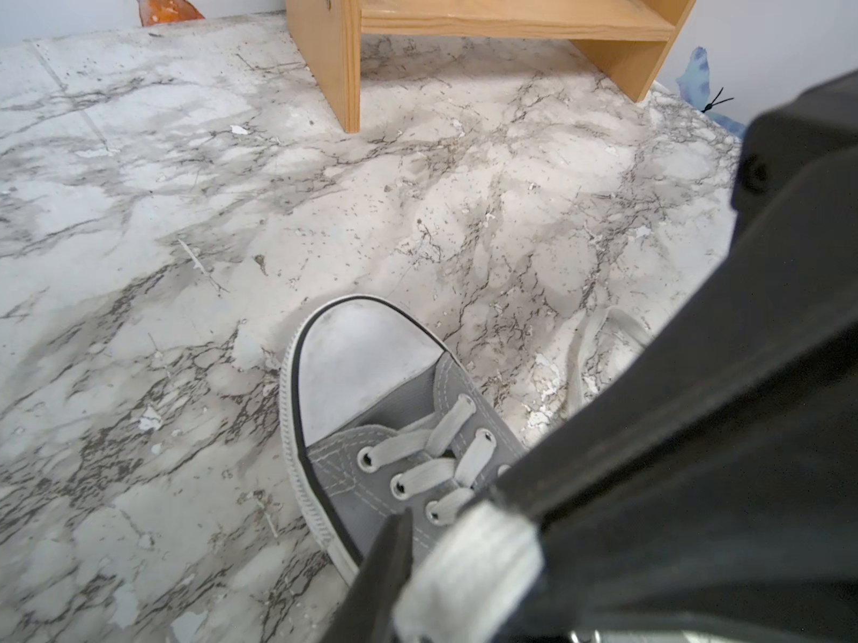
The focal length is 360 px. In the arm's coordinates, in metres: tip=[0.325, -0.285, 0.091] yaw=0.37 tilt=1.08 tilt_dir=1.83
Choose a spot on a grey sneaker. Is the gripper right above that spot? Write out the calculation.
Grey sneaker: pixel (394, 436)
Where the gripper would land: (444, 531)
Gap right in the picture ~ -0.012 m
Gap up in the picture ~ 0.035 m
Picture right, in the arm's axes = (cos(yaw), sin(yaw)) = (cos(0.37), sin(0.37)) = (0.932, 0.362)
Picture up, in the arm's axes = (-sin(yaw), cos(yaw)) = (-0.362, 0.932)
Move = gap right * picture right + gap up * picture up = -0.012 * (0.932, 0.362) + 0.035 * (-0.362, 0.932) = (-0.024, 0.028) m
New position = tip + move = (0.325, -0.285) + (-0.024, 0.028) = (0.301, -0.257) m
Distance to move = sqrt((-0.024)**2 + 0.028**2) = 0.037 m
Lined up (within 0.02 m)? 0.037 >= 0.02, so no
